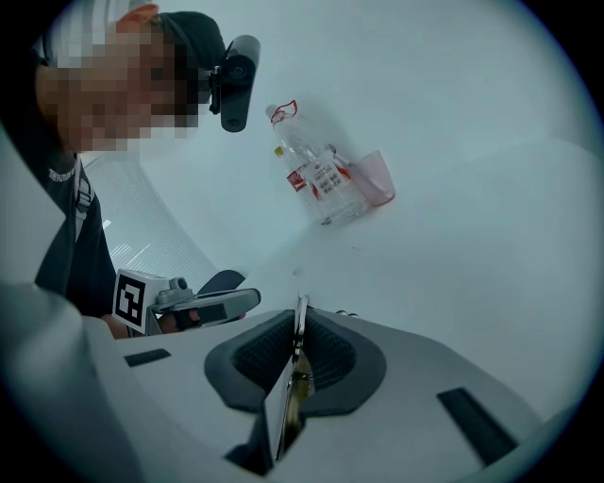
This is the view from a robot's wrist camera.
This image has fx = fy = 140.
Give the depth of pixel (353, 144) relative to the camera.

Around 0.271 meters

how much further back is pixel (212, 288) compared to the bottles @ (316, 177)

Around 0.595 meters

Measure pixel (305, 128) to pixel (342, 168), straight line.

Around 0.140 meters

